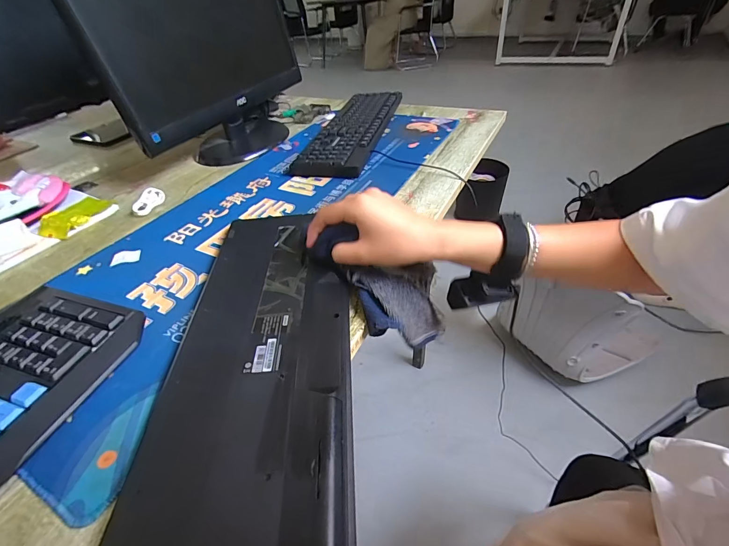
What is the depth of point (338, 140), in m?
0.706
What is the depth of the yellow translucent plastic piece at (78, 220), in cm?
53.7
